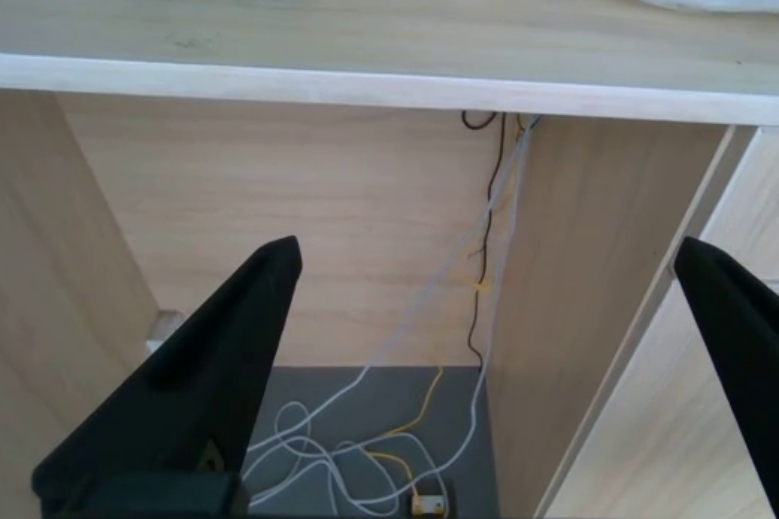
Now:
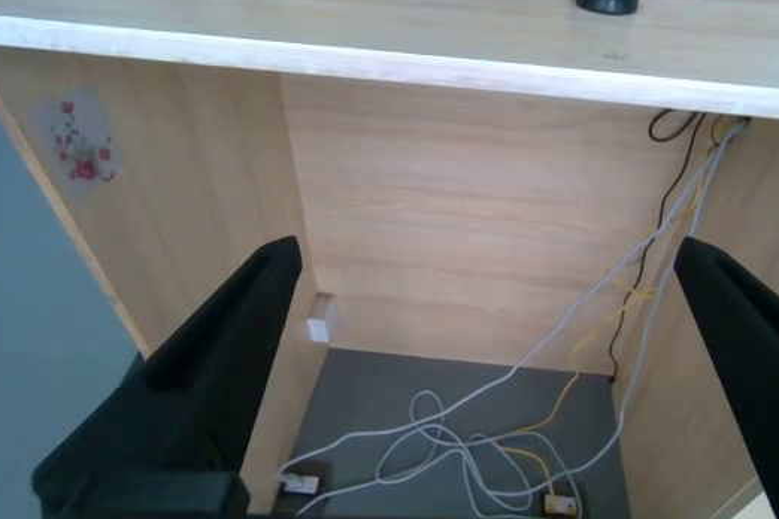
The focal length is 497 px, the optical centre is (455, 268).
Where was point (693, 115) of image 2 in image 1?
hidden
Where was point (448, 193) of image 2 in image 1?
[268, 196]
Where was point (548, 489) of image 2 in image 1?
[412, 491]
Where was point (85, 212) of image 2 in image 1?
out of view
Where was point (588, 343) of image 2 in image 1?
[455, 338]
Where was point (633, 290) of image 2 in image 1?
[481, 280]
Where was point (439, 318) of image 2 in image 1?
[297, 325]
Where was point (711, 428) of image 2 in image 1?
[535, 417]
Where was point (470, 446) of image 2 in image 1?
[336, 455]
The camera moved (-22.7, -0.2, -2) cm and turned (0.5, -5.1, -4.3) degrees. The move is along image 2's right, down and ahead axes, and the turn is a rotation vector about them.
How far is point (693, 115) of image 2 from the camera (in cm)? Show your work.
Same point in image 1: hidden, so can't triangulate
Depth by eye ≈ 80.2 cm
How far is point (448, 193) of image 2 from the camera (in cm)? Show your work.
Same point in image 1: (268, 196)
Lens distortion: small
Without the rotation = (268, 196) rotated by (-0.5, 5.1, 4.3) degrees = (323, 191)
Shift in x = 323 − 448 = -125 px
Pixels from centre = 323 − 455 = -132 px
Depth = (focal length × move right − pixels from centre × move ahead) ÷ shift = (497 × (-22.7) − (-132) × (-2)) ÷ (-125) = (-11281.9 − 264) ÷ (-125) = -11545.9 ÷ (-125) = 92.4 cm
